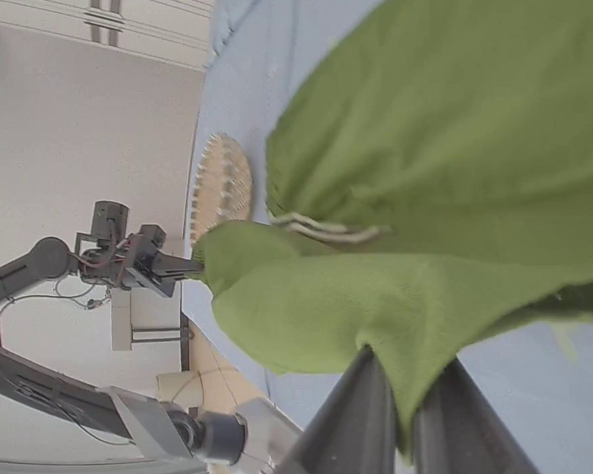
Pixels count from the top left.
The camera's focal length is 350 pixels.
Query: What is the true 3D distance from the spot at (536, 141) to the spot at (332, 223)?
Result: 0.25 m
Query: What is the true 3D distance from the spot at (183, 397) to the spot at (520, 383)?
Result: 3.35 m
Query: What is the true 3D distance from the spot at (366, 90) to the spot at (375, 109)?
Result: 0.03 m
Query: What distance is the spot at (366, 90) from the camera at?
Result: 0.33 m
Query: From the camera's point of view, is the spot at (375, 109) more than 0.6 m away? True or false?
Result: False
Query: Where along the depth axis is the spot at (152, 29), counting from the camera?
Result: 1.91 m
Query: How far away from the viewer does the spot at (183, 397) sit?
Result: 3.07 m
